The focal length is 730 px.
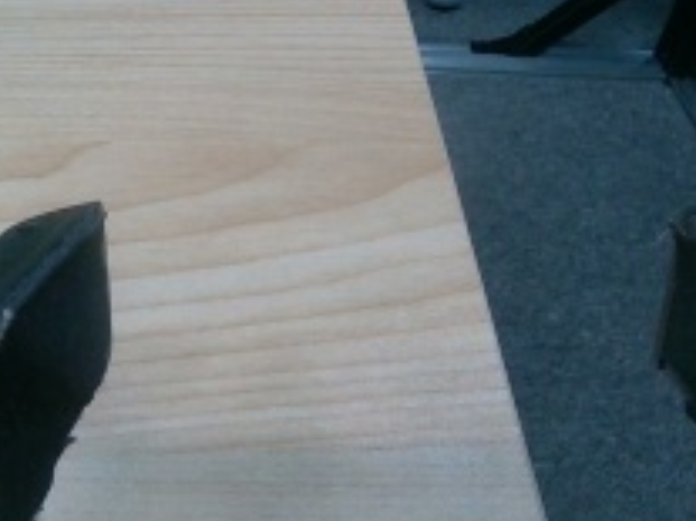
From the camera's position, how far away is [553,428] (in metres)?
0.863

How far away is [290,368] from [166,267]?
0.124 feet

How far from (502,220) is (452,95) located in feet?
1.007

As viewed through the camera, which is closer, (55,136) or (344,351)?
(344,351)

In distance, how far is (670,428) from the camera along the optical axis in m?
0.877

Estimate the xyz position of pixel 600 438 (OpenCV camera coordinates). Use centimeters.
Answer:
(28.6, 20.2, 86.0)

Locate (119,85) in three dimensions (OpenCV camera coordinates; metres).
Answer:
(-0.065, -0.050, 0.203)

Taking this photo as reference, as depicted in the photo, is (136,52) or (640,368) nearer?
(136,52)

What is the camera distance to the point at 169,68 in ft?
0.688

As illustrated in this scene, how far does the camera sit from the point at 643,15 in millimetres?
1470

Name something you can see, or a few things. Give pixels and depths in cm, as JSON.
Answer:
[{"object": "table", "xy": [21, 65], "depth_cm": 20.5}, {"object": "grey carpet", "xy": [593, 230], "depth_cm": 108.1}]

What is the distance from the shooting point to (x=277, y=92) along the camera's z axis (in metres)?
0.206

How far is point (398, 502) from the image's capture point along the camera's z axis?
129 mm

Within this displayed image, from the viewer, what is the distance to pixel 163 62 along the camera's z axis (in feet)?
0.695

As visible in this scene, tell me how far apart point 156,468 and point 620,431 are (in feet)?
2.730

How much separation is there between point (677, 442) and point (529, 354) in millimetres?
187

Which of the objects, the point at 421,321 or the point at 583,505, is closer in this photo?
the point at 421,321

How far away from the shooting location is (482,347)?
0.501 ft
